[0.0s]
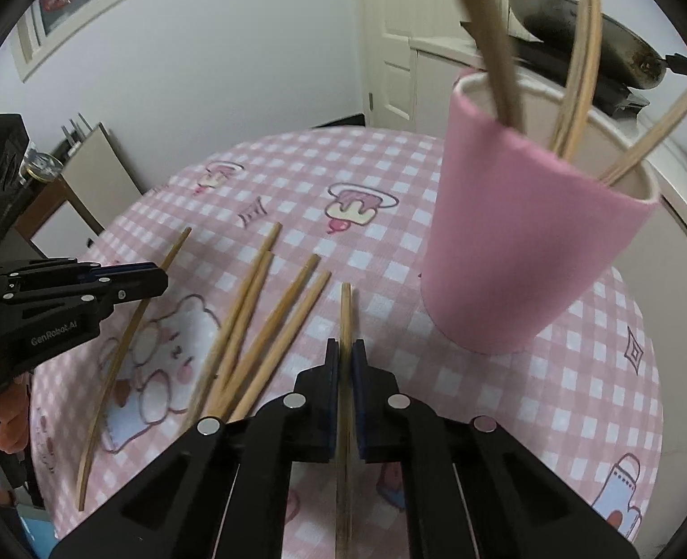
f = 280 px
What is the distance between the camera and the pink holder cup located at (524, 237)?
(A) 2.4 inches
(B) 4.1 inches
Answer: (A)
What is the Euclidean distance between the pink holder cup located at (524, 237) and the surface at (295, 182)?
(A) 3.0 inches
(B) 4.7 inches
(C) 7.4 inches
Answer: (C)
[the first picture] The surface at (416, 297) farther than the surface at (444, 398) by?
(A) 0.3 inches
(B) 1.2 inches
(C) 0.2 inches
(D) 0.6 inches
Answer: (B)
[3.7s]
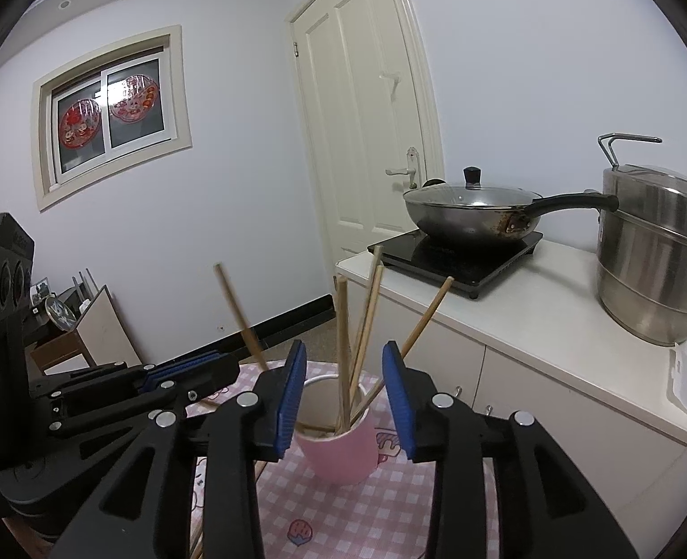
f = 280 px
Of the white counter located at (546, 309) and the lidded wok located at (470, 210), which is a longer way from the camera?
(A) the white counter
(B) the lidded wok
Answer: (B)
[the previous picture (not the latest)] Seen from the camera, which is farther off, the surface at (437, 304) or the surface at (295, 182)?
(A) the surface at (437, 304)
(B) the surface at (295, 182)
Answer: (B)
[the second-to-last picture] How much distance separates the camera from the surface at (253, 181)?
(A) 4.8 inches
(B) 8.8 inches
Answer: (B)
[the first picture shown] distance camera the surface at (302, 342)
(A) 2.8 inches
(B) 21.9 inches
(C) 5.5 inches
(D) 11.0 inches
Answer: (C)
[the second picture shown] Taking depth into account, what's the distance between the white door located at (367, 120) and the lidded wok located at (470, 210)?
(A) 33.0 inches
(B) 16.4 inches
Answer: (A)
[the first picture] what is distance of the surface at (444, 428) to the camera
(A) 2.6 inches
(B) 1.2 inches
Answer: (A)
